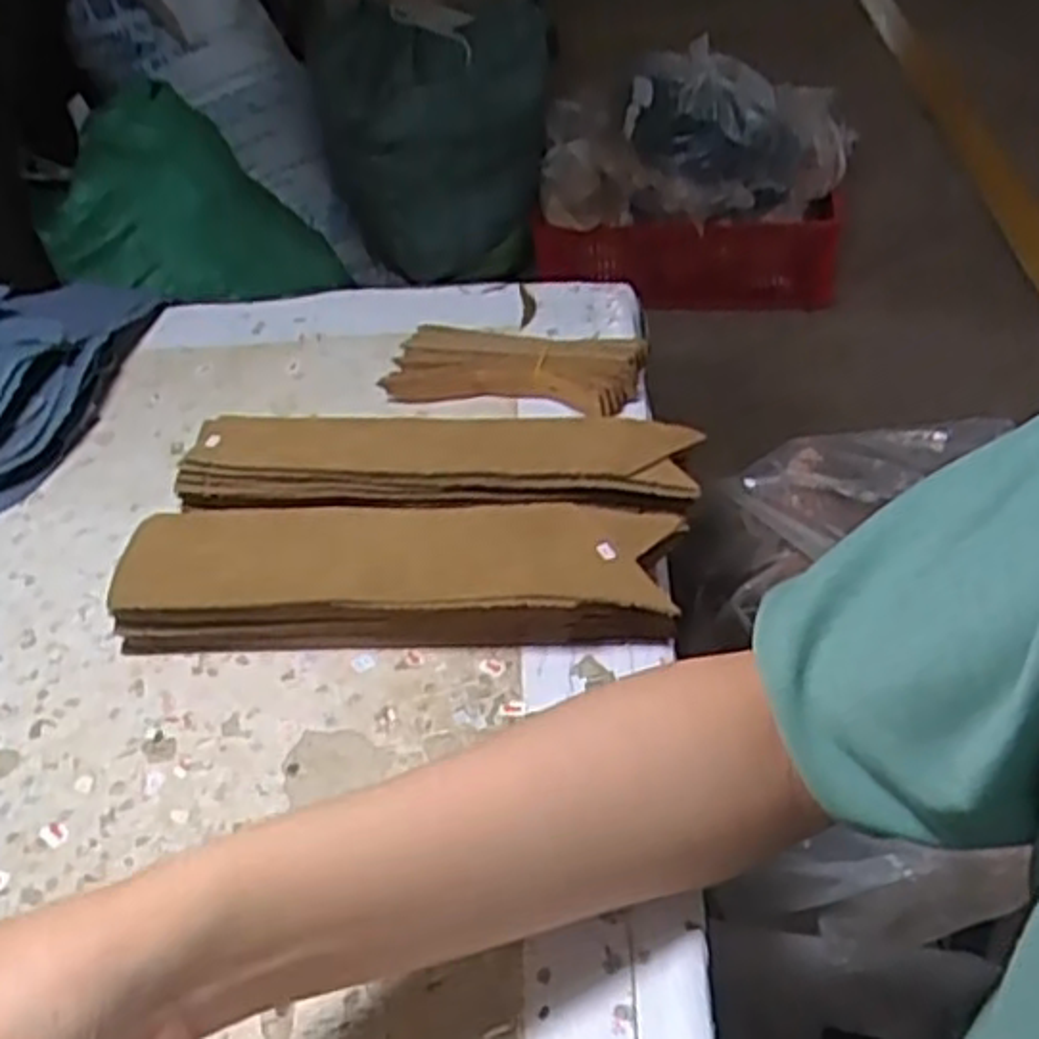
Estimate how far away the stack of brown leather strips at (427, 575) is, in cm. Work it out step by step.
Edge pixels: (106, 604), (669, 594)
Physical size ~ 25.0 cm
Size in pixels = sqrt((669 - 106)**2 + (604 - 594)**2) = 563 px
Focal length ~ 1080 px
Distance = focal length * physical size / size in pixels = 1080 * 25.0 / 563 = 48.0 cm
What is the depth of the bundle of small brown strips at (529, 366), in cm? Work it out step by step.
Edge pixels: (394, 362), (639, 380)
Physical size ~ 13.5 cm
Size in pixels = sqrt((639 - 394)**2 + (380 - 362)**2) = 246 px
Distance = focal length * physical size / size in pixels = 1080 * 13.5 / 246 = 59.3 cm
